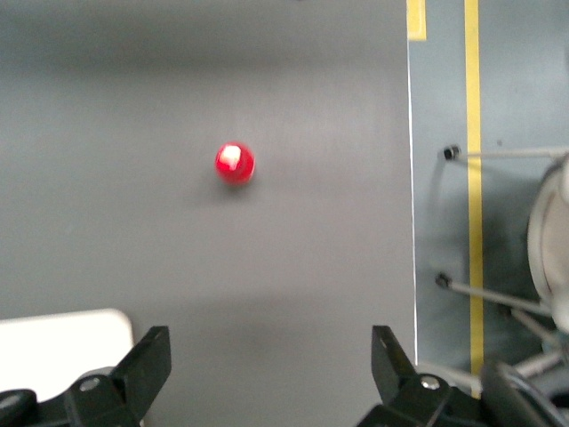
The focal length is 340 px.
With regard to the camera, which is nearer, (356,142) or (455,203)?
(356,142)

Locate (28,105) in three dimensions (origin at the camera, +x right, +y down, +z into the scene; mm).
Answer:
(-395, -165, 516)

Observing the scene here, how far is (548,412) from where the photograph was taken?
0.348 feet

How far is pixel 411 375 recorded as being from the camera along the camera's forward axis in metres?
0.101

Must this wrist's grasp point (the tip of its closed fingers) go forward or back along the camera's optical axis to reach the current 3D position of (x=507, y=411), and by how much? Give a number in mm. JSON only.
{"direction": "back", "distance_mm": 70}

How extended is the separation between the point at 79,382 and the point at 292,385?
55.4 centimetres

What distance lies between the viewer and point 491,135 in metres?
1.447

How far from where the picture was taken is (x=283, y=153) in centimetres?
56.2

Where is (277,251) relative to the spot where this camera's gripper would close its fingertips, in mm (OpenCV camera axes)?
(-8, 9, 417)

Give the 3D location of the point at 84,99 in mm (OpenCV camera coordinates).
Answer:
(-314, -177, 524)

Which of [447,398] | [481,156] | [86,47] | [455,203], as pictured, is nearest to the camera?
[447,398]

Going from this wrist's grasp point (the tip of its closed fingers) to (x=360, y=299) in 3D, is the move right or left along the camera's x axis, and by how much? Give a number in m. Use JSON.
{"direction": "right", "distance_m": 0.134}

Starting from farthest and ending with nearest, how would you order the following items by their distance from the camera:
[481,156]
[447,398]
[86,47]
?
[481,156] → [86,47] → [447,398]

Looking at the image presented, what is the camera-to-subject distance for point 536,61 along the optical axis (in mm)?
1449

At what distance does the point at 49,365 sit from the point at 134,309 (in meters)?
0.158

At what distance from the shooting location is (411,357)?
0.611 meters

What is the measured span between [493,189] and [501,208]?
0.090m

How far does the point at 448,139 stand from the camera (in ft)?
4.680

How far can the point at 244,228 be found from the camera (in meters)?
0.564

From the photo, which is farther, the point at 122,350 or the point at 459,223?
the point at 459,223

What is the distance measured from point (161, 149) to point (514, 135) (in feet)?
4.943

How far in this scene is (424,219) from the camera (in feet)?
4.719

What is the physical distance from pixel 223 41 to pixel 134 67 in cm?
14.4

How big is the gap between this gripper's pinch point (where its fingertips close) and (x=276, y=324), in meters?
0.446

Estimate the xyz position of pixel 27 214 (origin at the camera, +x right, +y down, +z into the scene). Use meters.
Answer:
(-0.406, 0.001, 0.527)

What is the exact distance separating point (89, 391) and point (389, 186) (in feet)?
1.799
